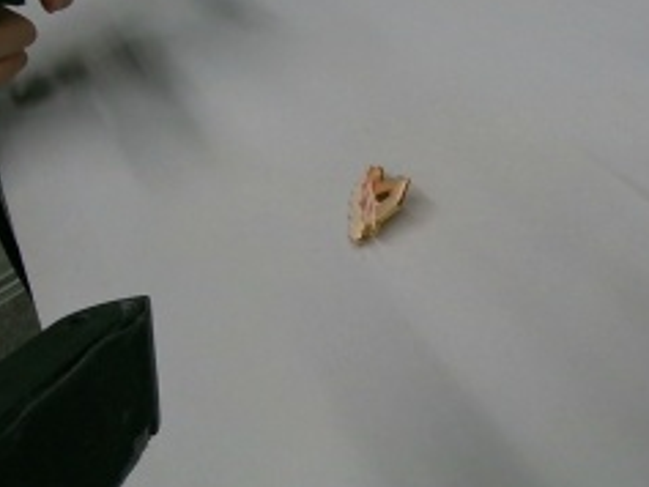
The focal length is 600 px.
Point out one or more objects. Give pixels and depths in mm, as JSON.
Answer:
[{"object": "trinket", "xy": [376, 201], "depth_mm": 246}]

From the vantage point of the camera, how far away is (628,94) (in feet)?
0.790

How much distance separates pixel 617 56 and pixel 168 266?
0.221 meters

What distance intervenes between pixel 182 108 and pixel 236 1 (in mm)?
97

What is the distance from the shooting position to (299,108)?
12.22 inches

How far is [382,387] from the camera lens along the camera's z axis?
8.06 inches

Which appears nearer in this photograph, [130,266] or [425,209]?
[425,209]

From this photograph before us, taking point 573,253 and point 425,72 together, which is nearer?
point 573,253

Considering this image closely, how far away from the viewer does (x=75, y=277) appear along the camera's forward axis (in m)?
0.292

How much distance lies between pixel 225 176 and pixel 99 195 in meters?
0.074

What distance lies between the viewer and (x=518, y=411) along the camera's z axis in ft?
0.599

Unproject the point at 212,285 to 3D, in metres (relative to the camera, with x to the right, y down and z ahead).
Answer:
(-0.047, 0.019, 0.260)

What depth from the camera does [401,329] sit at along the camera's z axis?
21.5 cm

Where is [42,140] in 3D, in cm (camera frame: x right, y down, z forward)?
(-16.8, -6.1, 37.5)

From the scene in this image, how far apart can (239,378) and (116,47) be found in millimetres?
280

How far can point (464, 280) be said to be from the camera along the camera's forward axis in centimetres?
21.8

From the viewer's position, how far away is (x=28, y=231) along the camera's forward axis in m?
0.327

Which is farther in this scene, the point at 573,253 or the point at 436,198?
the point at 436,198
